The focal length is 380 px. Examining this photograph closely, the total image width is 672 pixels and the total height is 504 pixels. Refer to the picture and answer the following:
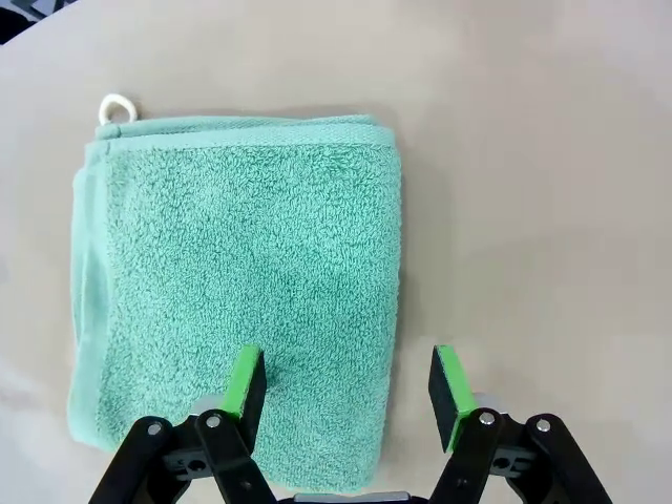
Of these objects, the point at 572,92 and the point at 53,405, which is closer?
the point at 572,92

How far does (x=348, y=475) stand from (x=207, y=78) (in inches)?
8.31

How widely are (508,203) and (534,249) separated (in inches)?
0.94

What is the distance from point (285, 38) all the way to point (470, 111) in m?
0.09

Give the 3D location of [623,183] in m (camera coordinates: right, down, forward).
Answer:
(0.134, -0.035, 0.140)

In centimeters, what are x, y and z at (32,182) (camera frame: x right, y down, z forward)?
(-22.0, -5.5, 20.5)

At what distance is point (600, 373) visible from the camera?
0.504 feet

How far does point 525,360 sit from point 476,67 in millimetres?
137

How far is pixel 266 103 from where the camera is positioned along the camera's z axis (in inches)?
6.58

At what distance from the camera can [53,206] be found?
20.2 centimetres

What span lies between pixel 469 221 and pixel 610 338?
0.10 m

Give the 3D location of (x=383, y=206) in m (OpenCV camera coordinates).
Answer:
(0.018, -0.020, 0.146)

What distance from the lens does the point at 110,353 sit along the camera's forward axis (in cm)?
17.6

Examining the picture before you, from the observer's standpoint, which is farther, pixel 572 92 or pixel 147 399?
pixel 147 399

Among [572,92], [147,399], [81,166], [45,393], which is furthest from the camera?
[45,393]

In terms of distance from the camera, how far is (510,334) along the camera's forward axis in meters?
0.16

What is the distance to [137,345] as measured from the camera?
17.7 centimetres

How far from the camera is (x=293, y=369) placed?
0.530 ft

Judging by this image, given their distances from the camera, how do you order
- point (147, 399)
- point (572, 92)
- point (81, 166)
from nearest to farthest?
point (572, 92) < point (147, 399) < point (81, 166)

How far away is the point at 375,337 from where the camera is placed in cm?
15.4

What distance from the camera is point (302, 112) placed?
6.47 inches

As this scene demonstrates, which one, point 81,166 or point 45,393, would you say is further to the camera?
point 45,393

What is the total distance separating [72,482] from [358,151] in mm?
381
